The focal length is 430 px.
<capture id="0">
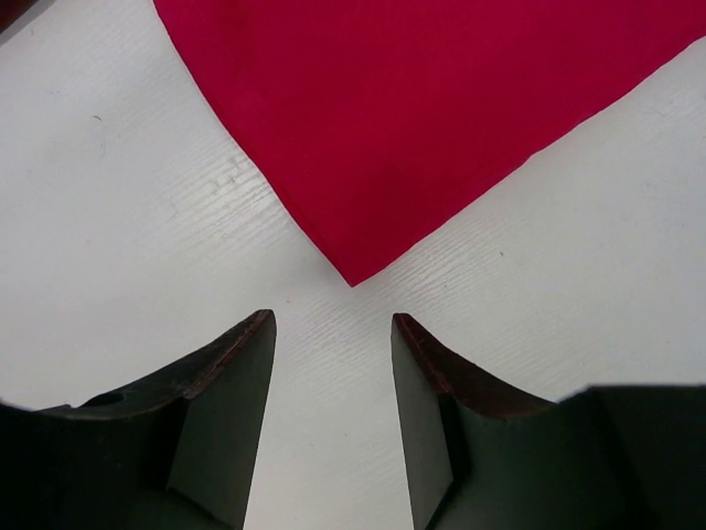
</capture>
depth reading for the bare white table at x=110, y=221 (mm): 259
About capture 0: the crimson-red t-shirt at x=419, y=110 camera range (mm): 240
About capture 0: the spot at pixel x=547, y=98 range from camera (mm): 237
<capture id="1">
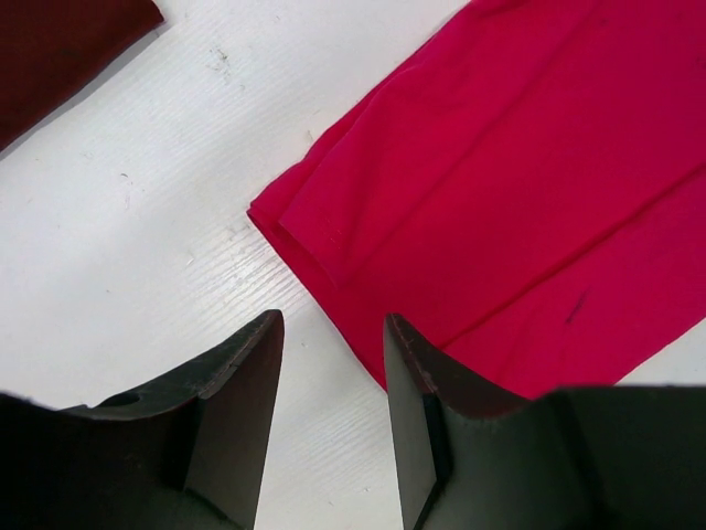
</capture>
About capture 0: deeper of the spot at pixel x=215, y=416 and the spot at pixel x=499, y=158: spot at pixel x=499, y=158
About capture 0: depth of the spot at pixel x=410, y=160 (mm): 246
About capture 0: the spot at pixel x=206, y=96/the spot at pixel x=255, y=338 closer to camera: spot at pixel x=255, y=338
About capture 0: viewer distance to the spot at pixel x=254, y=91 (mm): 238
